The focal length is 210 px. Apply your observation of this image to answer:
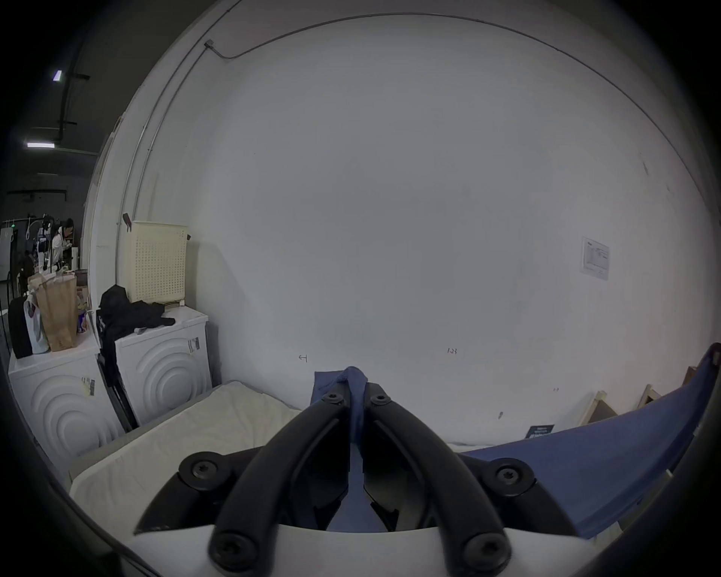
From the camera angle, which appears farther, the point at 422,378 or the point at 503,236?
the point at 422,378

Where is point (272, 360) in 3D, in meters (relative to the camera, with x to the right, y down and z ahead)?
(-0.462, 0.369, 1.023)

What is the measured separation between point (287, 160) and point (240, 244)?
0.503m

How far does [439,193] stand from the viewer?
75.3 cm

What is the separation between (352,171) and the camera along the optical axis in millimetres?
830

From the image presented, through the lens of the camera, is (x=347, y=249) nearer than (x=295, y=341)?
Yes

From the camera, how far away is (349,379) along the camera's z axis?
4.43 inches

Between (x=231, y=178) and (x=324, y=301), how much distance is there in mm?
939

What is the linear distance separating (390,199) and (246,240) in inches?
29.70

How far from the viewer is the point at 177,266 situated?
94.5 cm

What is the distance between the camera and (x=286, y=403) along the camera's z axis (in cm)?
102.1

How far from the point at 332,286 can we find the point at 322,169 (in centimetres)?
53.8

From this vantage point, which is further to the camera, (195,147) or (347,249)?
(195,147)

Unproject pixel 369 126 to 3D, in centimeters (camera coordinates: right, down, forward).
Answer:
(4.1, -73.5, 78.5)

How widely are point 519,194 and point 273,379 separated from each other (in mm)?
1471

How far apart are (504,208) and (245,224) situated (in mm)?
1228

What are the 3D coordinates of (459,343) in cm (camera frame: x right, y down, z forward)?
(39.8, 21.7, 78.4)

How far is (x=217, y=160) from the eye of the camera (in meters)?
1.034

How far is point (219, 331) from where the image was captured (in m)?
1.122

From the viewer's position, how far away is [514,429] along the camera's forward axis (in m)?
0.727

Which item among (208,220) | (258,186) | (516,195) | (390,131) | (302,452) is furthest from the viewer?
(208,220)

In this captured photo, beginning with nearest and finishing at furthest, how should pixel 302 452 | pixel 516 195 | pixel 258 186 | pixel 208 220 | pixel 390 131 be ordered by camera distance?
pixel 302 452, pixel 516 195, pixel 390 131, pixel 258 186, pixel 208 220

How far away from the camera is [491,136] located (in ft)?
2.151
